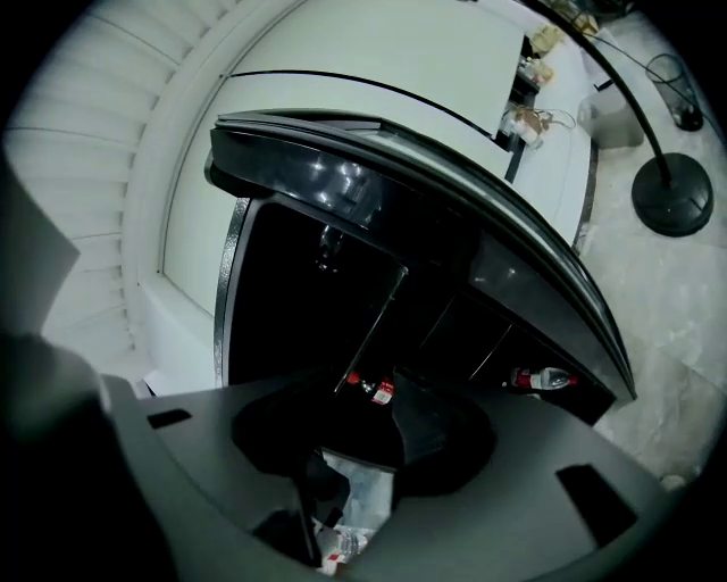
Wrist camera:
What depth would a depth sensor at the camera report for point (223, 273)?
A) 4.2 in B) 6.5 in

B) 6.5 in

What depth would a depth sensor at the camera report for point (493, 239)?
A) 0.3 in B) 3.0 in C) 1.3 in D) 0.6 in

B) 3.0 in

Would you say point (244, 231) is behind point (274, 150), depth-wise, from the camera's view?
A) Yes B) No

A) Yes

